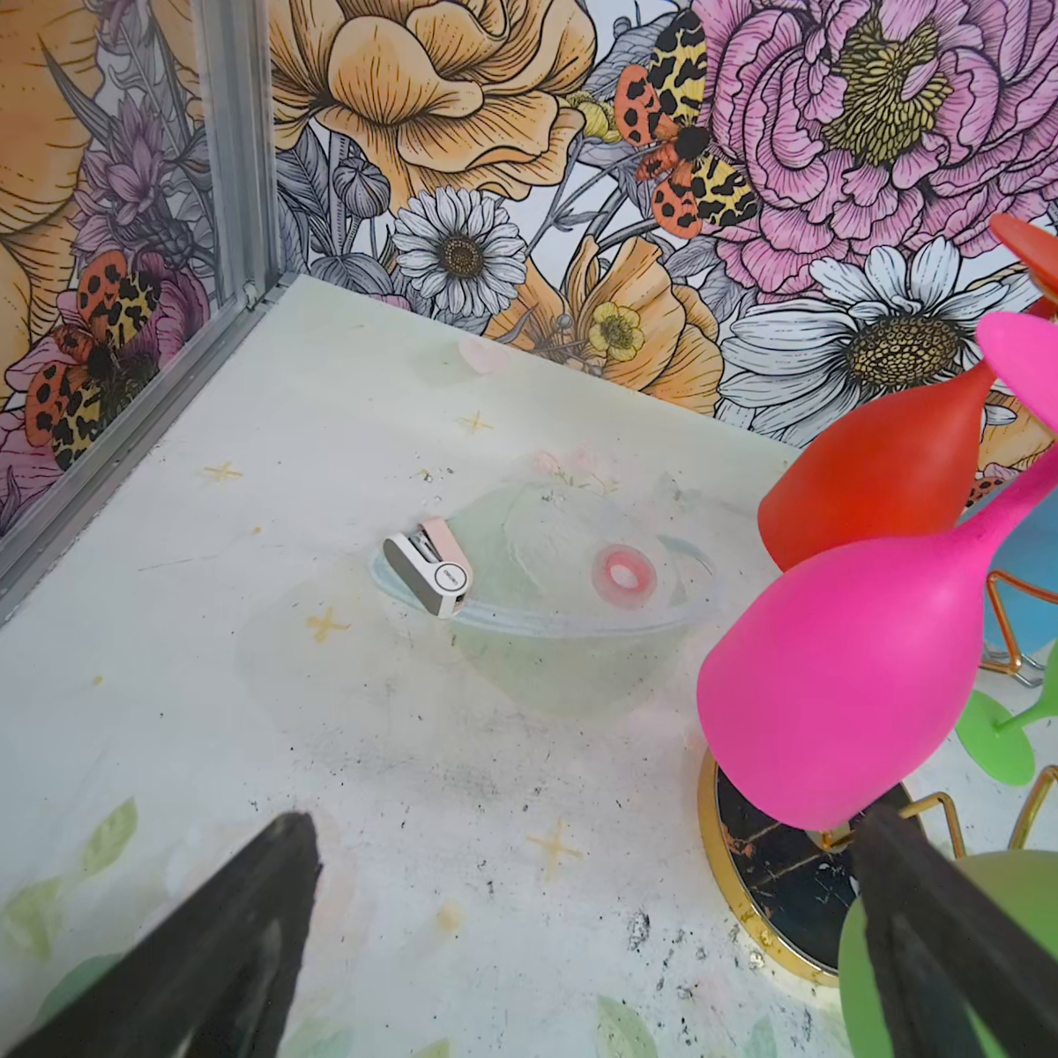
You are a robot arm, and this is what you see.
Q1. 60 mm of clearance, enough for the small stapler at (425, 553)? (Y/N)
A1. Y

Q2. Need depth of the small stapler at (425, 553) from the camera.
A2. around 396 mm

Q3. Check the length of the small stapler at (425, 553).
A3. around 61 mm

